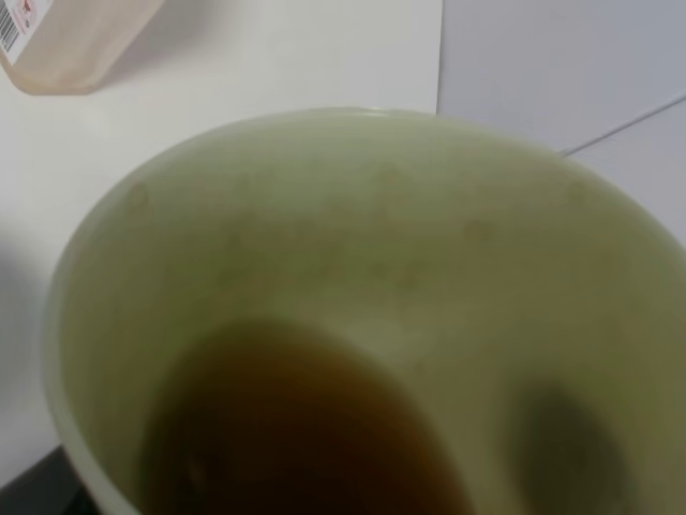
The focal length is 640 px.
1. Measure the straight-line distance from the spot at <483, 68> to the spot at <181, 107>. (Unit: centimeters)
41.4 centimeters.
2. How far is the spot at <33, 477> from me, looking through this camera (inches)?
3.2 inches.
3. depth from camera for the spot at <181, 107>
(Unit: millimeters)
361 millimeters.
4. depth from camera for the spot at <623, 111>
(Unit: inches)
22.5 inches.
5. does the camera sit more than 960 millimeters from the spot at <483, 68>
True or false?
False.
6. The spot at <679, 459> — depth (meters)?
0.092 meters.
